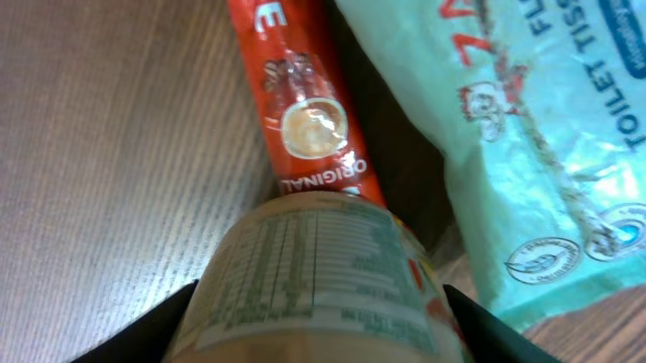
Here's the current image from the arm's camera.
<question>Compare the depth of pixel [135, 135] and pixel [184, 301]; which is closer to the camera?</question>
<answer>pixel [184, 301]</answer>
